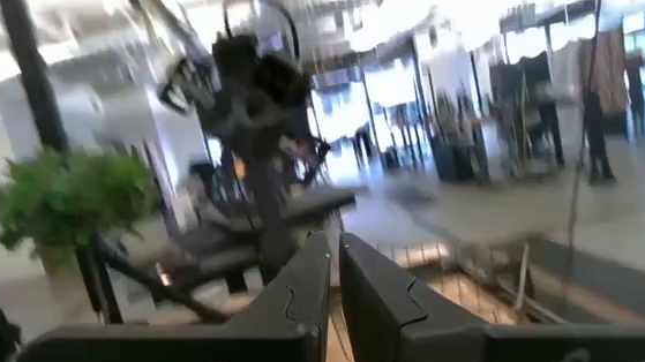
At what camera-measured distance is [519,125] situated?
437.6 cm

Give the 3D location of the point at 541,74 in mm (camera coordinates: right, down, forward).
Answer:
(2358, -1151, 4135)

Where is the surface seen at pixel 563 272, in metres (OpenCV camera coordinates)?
(1.546, 0.590, 2.464)

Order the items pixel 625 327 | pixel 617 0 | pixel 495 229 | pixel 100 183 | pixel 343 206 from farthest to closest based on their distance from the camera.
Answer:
pixel 617 0, pixel 495 229, pixel 343 206, pixel 100 183, pixel 625 327

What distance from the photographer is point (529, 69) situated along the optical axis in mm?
4190

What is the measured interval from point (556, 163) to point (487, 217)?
127.5 centimetres

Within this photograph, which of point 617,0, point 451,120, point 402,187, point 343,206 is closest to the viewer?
point 343,206

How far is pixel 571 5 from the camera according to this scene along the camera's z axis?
388.5 cm

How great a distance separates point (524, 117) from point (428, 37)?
1.467 m

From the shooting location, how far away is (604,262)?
2495 mm

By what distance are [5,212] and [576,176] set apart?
4889mm

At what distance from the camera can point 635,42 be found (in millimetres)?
3781

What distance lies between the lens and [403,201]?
491.0 centimetres

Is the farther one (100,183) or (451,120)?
(451,120)

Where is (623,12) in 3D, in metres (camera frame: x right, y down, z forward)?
(2.916, -1.640, 3.770)

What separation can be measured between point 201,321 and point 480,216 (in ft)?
11.571

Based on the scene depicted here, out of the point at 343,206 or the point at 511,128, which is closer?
the point at 343,206

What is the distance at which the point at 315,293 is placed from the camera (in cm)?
6.9

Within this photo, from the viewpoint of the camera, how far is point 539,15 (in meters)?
4.022

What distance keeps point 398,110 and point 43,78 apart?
460.3 centimetres

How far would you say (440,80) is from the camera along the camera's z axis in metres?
4.734

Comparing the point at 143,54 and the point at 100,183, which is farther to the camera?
the point at 143,54

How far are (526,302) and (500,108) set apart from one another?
431.5 cm
